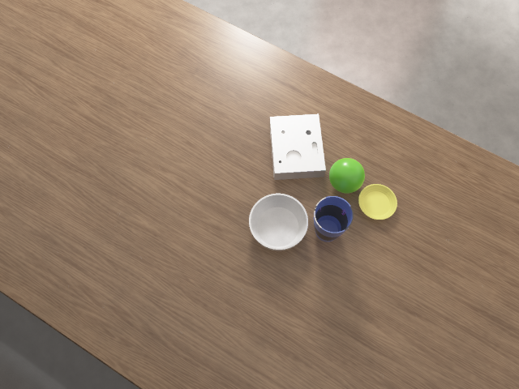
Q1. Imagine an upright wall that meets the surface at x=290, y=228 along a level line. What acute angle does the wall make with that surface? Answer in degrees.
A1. 90

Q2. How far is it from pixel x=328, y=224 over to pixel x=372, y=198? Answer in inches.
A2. 3

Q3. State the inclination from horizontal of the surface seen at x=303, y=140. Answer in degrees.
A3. 0

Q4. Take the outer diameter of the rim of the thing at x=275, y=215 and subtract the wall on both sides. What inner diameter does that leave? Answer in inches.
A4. 3

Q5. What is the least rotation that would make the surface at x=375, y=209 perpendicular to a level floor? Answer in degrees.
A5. 90

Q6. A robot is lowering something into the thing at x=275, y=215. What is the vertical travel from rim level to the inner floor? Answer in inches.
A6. 1

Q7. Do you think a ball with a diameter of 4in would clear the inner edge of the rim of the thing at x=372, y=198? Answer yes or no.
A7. no

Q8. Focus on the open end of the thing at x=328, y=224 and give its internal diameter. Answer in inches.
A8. 2

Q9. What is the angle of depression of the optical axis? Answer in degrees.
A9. 68

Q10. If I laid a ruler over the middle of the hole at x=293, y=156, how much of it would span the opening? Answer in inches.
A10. 1

